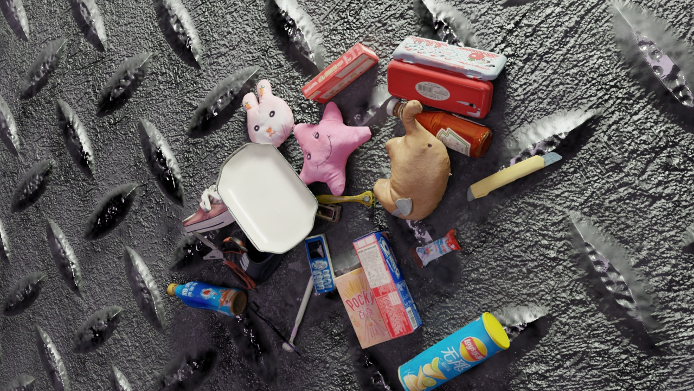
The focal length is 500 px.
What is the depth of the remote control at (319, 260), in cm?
107.7
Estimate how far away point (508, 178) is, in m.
0.88
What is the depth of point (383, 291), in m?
0.96
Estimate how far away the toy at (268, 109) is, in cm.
110.8
